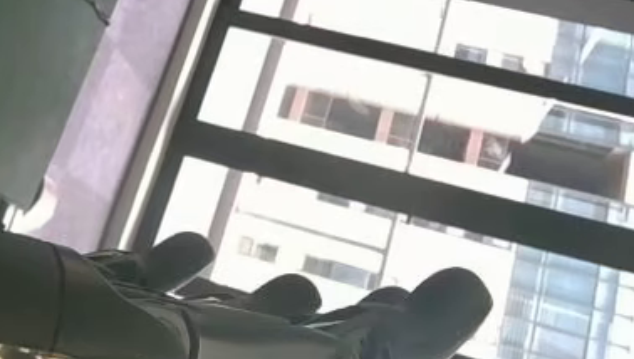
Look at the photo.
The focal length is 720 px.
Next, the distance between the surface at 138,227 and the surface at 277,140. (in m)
about 0.62m
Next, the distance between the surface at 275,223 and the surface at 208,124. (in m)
about 0.48m
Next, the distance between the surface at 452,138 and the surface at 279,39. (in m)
about 0.80m
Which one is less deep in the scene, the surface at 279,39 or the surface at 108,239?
the surface at 108,239
